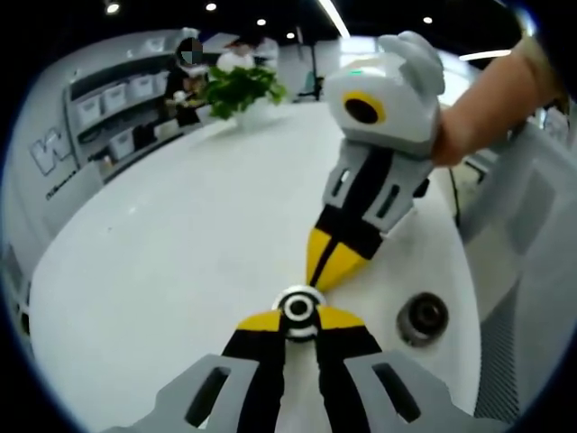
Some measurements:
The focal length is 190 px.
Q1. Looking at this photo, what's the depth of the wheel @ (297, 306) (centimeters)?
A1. 12.8 cm

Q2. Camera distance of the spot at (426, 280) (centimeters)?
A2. 14.5 cm

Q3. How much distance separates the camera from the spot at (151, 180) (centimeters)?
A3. 42.4 cm

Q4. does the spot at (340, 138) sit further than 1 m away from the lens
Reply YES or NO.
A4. NO

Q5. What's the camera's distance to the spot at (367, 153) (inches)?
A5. 5.5 in

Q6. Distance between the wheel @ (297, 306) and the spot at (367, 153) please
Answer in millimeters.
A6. 128 mm

